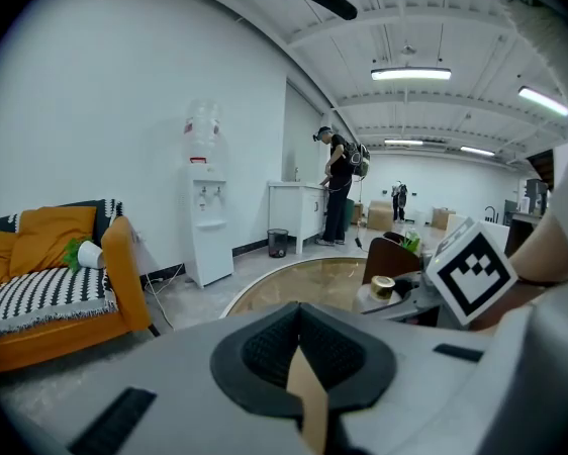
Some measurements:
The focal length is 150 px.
Give the pixel coordinates of a person. [337, 186]
Less than 0.5m between the lens and the point at [208, 296]? No
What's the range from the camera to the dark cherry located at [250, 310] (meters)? I can't spot any dark cherry.
Which of the point at [405, 106] and the point at [396, 218] is at the greater distance from the camera? My answer is the point at [396, 218].
